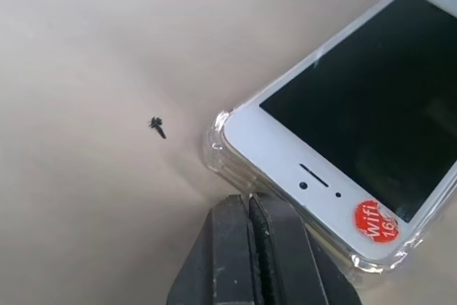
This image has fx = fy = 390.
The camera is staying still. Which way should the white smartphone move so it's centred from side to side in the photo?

left

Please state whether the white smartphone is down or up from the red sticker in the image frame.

up

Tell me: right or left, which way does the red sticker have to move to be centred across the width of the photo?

left

